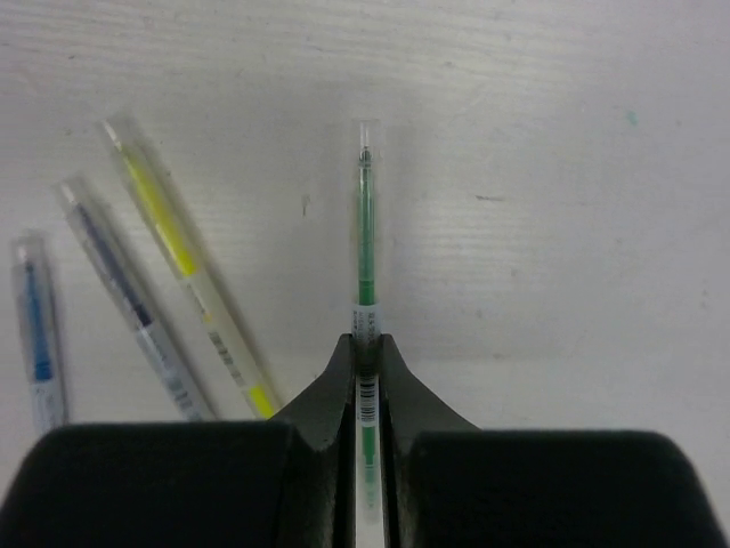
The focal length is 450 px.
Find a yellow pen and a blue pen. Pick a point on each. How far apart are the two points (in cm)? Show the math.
Yellow pen: at (148, 194), depth ~ 15.3 cm
Blue pen: at (31, 271), depth ~ 16.1 cm
Difference in the image plane ~ 5.4 cm
Depth difference = 16.1 - 15.3 = 0.8 cm
Distance = sqrt(difference in the image plane**2 + depth difference**2) = sqrt(5.4**2 + 0.8**2) = 5.5 cm
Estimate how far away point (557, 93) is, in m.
0.151
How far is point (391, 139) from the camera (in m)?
0.154
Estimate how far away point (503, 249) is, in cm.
17.1
